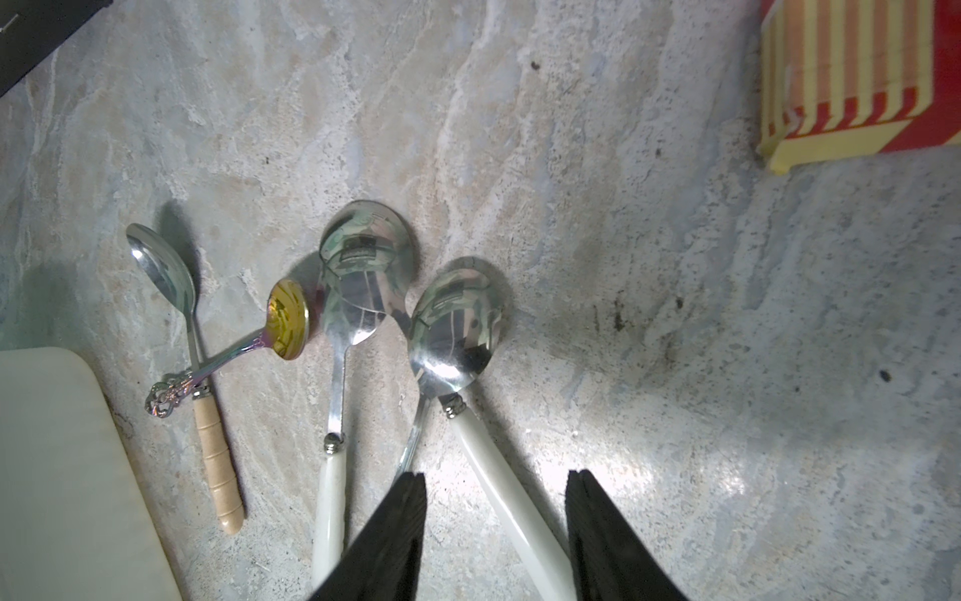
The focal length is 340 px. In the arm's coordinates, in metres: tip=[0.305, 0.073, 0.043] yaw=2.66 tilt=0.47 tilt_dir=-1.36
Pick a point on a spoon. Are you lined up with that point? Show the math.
Spoon: pixel (458, 311)
Spot straight below the gripper: (521, 423)
Offset right in the picture ≈ -0.020 m
Offset up in the picture ≈ 0.043 m
Picture right, in the arm's axes = (cos(yaw), sin(yaw)) = (cos(2.66), sin(2.66)) = (-0.886, 0.463)
Picture up, in the arm's axes = (-sin(yaw), cos(yaw)) = (-0.463, -0.886)
Move = offset right × picture right + offset up × picture up = -0.020 × (-0.886, 0.463) + 0.043 × (-0.463, -0.886) = (-0.002, -0.047) m
New position = tip + move = (0.305, 0.073) + (-0.002, -0.047) = (0.303, 0.026) m
Distance to move = √((-0.002)² + (-0.047)²) = 0.047 m
Lined up (within 0.02 m)? 0.047 ≥ 0.02, so no
